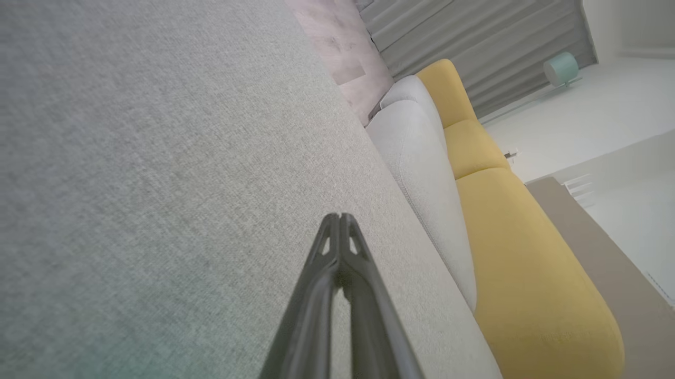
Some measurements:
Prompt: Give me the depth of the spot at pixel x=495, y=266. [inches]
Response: Looks like 36.9 inches.

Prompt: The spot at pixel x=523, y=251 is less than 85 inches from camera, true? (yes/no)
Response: yes

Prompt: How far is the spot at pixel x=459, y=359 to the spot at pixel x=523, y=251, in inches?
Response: About 32.0 inches, straight-line.

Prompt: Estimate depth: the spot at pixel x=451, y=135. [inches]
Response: 92.9 inches, roughly.

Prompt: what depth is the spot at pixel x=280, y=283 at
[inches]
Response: Estimated at 5.8 inches.

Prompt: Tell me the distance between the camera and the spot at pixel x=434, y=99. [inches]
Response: It's roughly 101.0 inches from the lens.

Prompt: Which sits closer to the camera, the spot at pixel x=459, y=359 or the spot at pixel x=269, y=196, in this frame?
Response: Should be the spot at pixel x=269, y=196.

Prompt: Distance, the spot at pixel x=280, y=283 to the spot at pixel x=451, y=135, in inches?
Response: About 100.3 inches apart.

